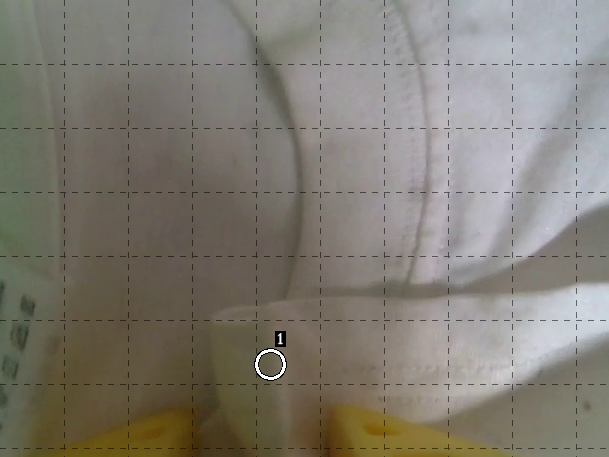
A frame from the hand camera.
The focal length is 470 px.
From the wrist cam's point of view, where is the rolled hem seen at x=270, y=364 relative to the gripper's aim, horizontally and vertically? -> Right 0.0in; up 0.6in
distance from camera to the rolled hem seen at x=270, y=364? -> Approximately 3.4in
